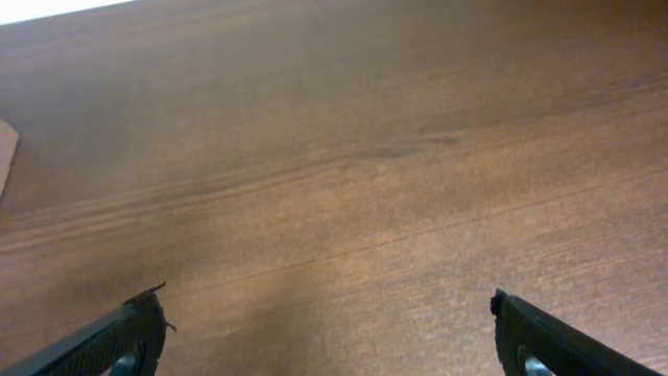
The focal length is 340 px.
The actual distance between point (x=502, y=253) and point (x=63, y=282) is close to 30.2 cm.
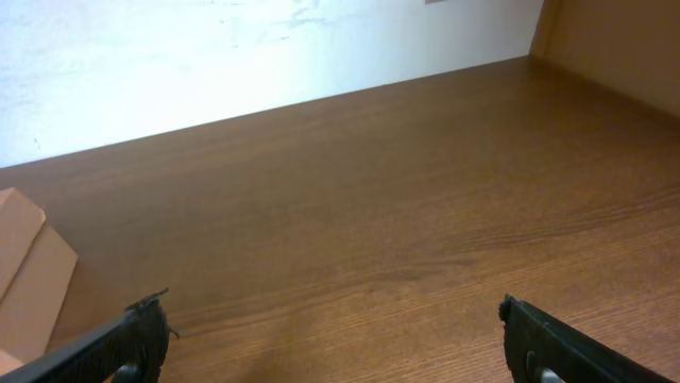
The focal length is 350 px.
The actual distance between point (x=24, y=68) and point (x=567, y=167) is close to 75.0 cm.
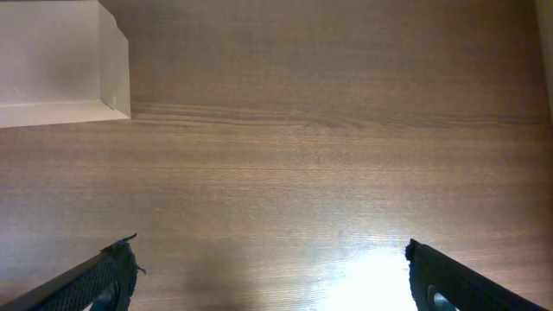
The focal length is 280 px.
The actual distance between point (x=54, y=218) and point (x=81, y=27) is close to 27.6 cm.
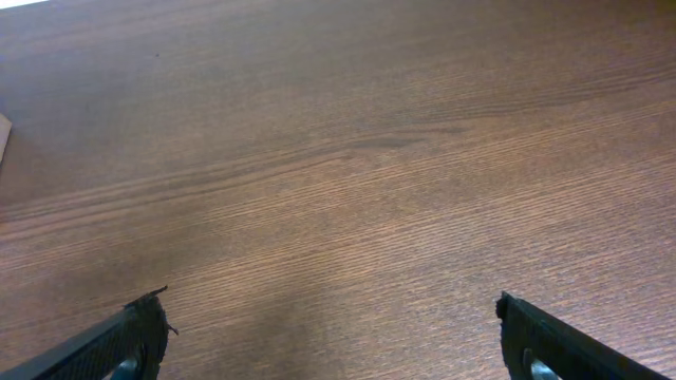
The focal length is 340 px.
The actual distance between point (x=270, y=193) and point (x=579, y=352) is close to 21.7 cm.
